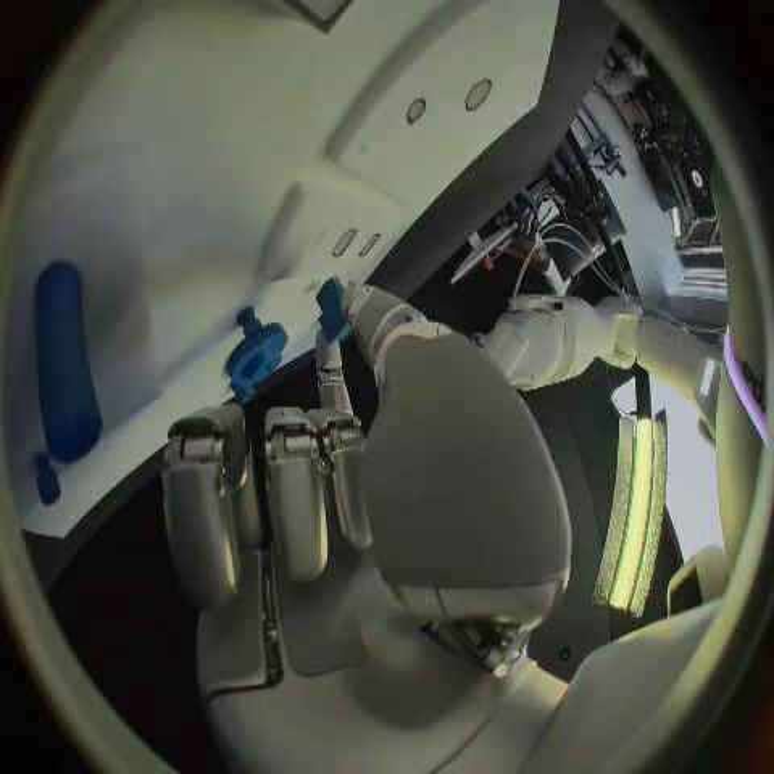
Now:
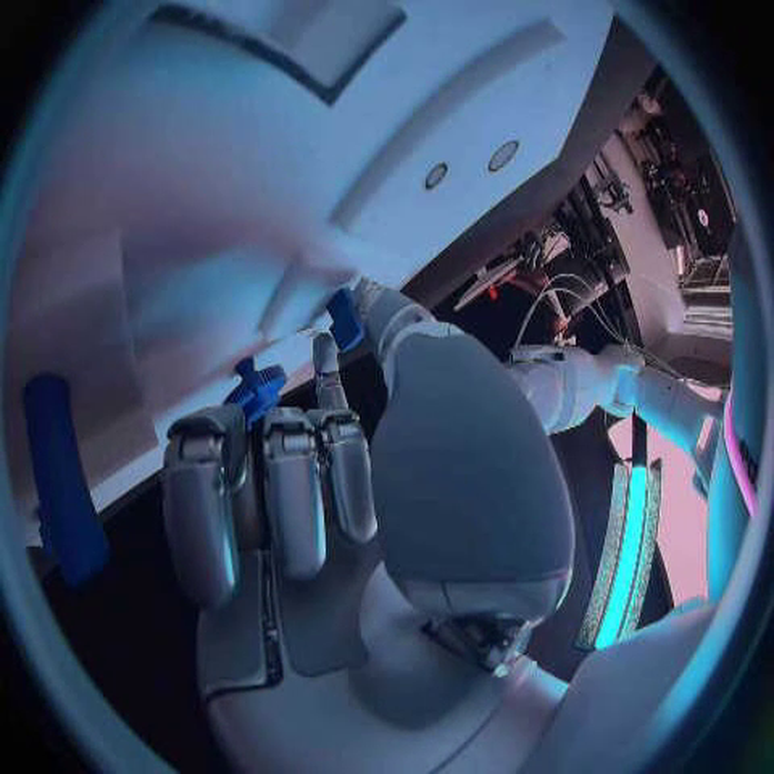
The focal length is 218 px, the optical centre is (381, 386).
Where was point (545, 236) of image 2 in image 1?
[539, 201]
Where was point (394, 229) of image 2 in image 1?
[382, 167]
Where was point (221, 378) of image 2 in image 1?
[223, 329]
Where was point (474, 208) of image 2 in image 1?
[459, 154]
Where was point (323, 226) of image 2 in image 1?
[315, 161]
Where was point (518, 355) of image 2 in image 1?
[517, 304]
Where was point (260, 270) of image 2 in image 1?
[259, 203]
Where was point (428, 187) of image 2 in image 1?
[410, 122]
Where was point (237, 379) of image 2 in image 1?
[239, 332]
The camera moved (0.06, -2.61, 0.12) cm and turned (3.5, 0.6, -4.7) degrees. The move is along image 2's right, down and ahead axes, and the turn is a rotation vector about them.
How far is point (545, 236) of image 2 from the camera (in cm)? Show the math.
Match in image 1: (539, 201)
Lens distortion: too large to triangulate
Depth ~ 90.5 cm
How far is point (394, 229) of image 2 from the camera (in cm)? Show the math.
Match in image 1: (382, 167)
Lens distortion: too large to triangulate
Depth ~ 10.6 cm
